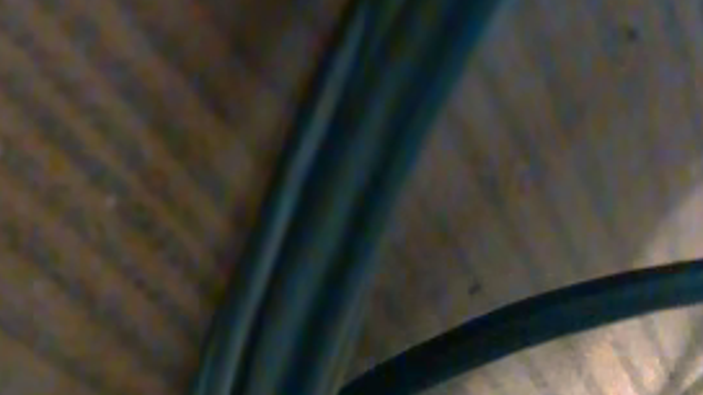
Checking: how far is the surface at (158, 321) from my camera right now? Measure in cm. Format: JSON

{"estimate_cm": 7.0}

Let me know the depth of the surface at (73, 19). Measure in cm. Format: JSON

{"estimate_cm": 5.2}

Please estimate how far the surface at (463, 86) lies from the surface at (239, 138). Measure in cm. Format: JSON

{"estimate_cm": 1.9}

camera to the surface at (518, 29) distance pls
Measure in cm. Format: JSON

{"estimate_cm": 7.0}

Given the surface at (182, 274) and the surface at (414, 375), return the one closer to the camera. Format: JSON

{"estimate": "surface at (182, 274)"}

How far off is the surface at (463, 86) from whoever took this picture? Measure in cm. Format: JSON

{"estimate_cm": 7.1}

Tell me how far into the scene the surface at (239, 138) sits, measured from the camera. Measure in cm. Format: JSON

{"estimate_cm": 6.4}

